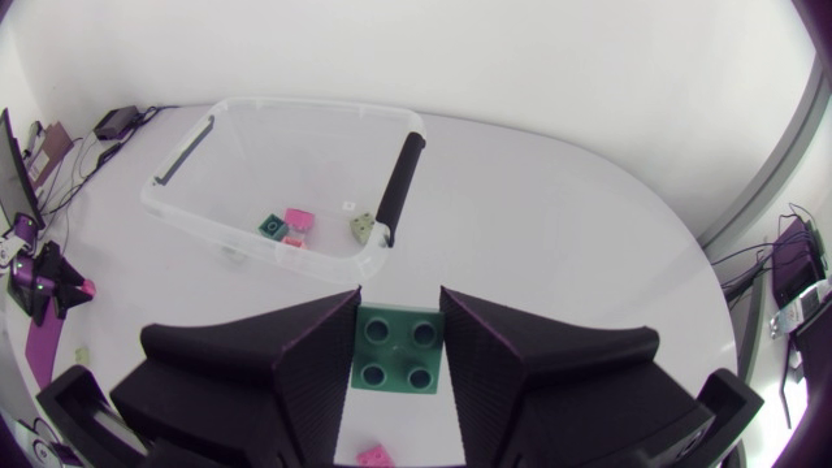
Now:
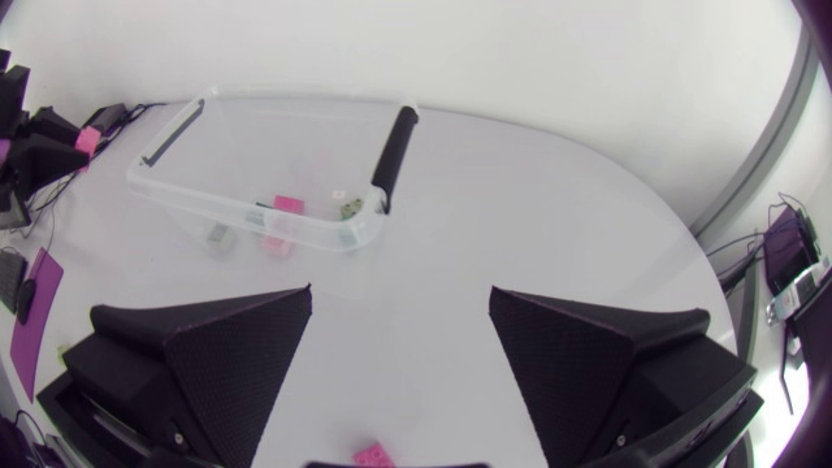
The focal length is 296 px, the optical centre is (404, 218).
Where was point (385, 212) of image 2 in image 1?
[389, 245]
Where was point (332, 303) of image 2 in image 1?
hidden
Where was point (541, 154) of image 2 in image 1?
[550, 163]
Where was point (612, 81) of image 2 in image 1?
[625, 90]
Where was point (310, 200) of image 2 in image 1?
[320, 213]
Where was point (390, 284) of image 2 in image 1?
[397, 296]
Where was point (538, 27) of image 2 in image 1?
[550, 36]
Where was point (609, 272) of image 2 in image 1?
[611, 287]
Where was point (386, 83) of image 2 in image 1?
[397, 90]
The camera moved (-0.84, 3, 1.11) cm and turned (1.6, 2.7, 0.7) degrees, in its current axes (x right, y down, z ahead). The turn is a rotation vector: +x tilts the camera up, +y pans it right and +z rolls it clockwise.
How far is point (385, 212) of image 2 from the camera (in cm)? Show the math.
Same point in image 1: (389, 245)
Lens distortion: small
Corrected for the turn = (389, 245) rotated by (-1.6, -2.7, -0.7) degrees = (375, 254)
Disparity in y = 254 - 212 = 42 px
Pixels from centre = 254 - 218 = 36 px
Depth = (focal length * move down - pixels from centre * move ahead) / disparity = (296 * 3 - 36 * 1.11) / 42 = (888 - 39.96) / 42 = 848.04 / 42 = 20.2 cm
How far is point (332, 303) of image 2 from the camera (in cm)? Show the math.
Same point in image 1: hidden, so can't triangulate
Depth by eye ~ 32.8 cm
